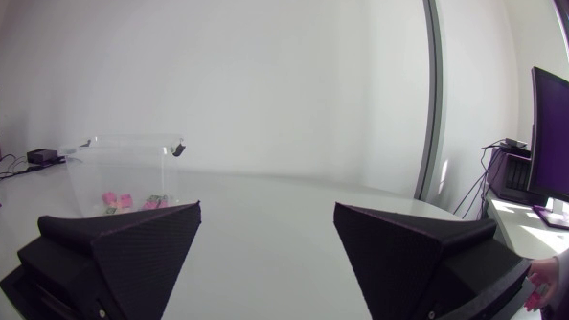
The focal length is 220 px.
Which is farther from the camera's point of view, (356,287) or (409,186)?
(409,186)

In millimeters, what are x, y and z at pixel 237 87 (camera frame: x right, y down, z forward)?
(-169, -260, 742)

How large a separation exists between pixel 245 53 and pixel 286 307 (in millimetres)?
761

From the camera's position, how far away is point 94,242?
0.112 feet

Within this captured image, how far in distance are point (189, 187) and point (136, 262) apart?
63.4 centimetres

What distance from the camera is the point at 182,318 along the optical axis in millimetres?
199

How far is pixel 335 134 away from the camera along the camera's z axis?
80.9 centimetres

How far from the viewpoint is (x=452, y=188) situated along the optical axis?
92.7cm

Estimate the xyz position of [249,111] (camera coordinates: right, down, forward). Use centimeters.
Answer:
(-12.5, -17.5, 76.6)

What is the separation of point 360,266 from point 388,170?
34.94 inches

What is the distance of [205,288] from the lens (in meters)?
0.263

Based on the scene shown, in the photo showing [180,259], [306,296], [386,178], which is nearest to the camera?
[180,259]

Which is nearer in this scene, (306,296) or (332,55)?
(306,296)

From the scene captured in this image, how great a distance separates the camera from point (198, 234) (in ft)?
1.311

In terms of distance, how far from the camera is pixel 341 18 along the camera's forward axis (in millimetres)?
698

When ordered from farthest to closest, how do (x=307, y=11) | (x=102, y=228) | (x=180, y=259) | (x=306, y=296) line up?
(x=307, y=11)
(x=306, y=296)
(x=180, y=259)
(x=102, y=228)

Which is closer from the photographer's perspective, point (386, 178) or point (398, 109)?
point (398, 109)

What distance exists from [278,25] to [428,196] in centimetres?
81.1

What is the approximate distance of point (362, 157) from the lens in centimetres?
83.9

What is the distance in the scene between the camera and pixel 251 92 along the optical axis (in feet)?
2.462

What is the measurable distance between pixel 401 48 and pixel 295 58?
0.472 metres

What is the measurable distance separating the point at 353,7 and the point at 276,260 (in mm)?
903

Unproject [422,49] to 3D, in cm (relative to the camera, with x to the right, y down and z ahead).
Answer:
(63.1, -48.4, 74.0)
